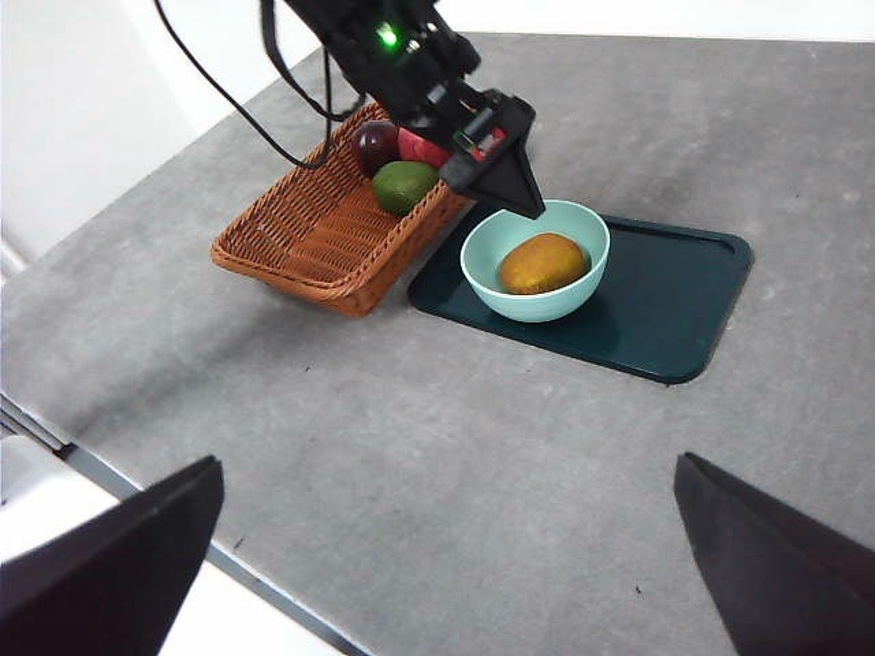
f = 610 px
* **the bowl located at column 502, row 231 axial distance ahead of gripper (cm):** 43
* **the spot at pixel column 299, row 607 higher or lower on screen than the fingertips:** lower
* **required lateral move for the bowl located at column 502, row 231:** right
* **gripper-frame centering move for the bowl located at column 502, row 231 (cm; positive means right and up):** (5, -5)
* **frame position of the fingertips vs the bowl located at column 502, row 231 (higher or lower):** lower
